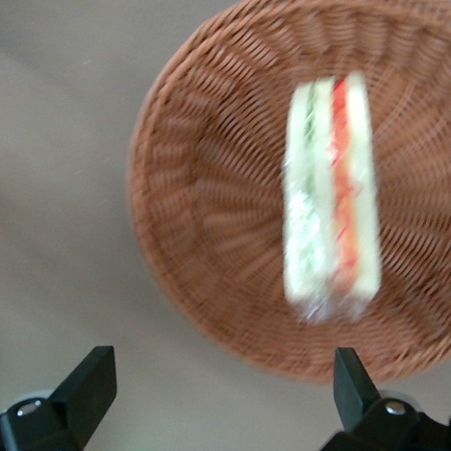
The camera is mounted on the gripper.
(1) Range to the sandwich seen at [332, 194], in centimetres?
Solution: Approximately 21.6 centimetres.
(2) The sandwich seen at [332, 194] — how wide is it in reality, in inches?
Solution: I'd put it at 2.1 inches.
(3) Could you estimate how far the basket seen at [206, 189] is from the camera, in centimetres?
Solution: That's 32.2 centimetres.
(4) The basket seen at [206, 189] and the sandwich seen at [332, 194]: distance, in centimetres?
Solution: 13.8 centimetres or so.
